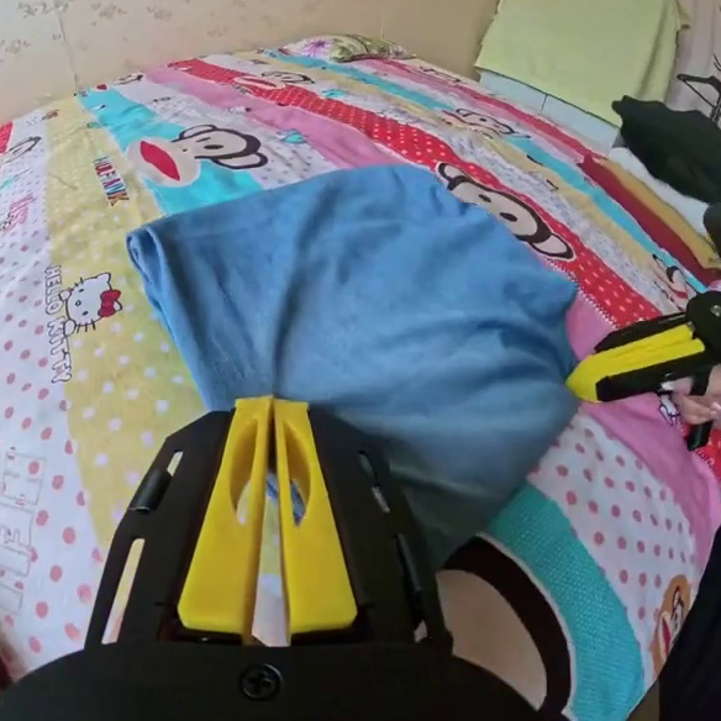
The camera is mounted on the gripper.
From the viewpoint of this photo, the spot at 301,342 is 19.0 cm away.
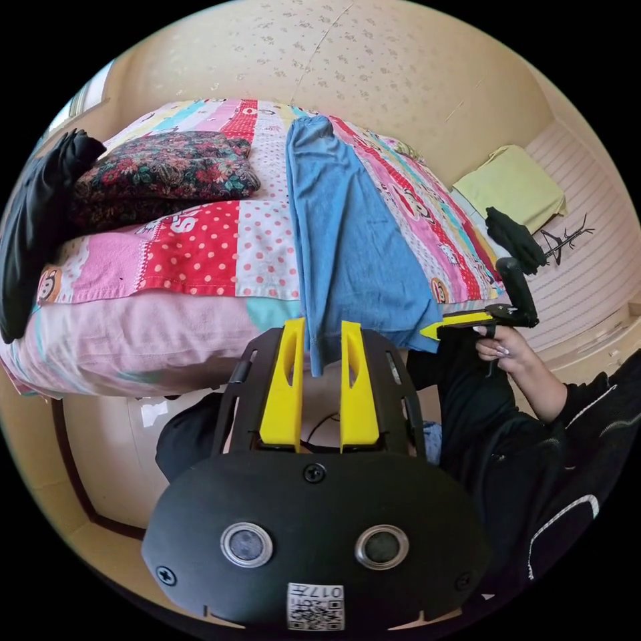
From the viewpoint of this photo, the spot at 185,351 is 15.3 cm away.
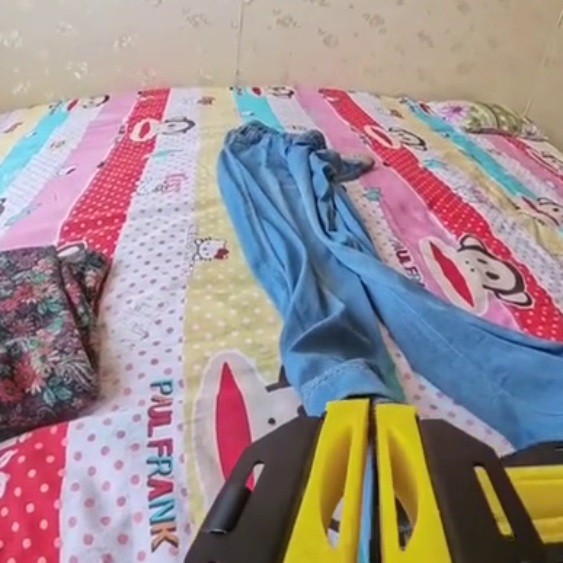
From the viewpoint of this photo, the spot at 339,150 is 97.3 cm away.
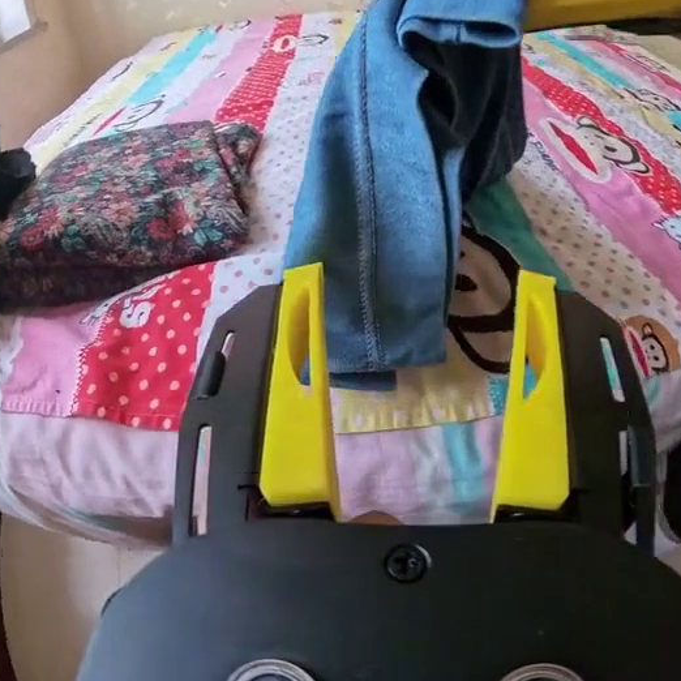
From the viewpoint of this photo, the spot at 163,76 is 75.3 cm away.
